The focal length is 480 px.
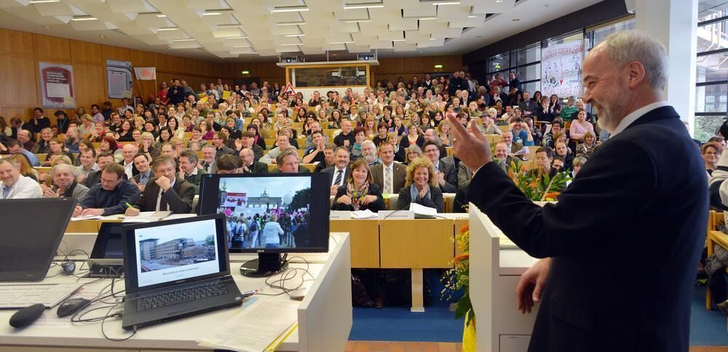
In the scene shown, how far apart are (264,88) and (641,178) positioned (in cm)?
1476

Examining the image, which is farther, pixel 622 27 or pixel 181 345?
pixel 622 27

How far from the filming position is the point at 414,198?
4.19 m

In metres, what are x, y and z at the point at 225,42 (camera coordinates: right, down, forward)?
(-3.79, -3.65, 13.23)

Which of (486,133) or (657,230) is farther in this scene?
(486,133)

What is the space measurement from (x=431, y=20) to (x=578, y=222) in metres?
10.9

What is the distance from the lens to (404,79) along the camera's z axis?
20.2m

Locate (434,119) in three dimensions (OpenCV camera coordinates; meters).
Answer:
(1.35, -1.08, 9.28)

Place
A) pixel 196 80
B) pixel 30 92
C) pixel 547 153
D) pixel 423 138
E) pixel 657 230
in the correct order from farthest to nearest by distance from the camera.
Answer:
pixel 196 80 → pixel 30 92 → pixel 423 138 → pixel 547 153 → pixel 657 230

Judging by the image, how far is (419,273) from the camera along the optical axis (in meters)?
3.56

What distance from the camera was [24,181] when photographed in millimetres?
3797

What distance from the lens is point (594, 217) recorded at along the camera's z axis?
3.25 feet

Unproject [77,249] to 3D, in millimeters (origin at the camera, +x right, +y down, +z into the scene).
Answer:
(-1359, 347, 2295)

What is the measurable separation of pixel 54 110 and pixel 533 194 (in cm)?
1392

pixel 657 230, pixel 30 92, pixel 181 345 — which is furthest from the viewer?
pixel 30 92

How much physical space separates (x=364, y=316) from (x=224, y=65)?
751 inches

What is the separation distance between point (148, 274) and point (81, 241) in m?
0.86

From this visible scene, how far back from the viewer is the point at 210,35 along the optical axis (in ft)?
39.9

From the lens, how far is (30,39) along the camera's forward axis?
12000 millimetres

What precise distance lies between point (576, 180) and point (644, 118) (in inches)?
8.6

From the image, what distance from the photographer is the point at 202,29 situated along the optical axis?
11203 millimetres

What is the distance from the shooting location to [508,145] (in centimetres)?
659
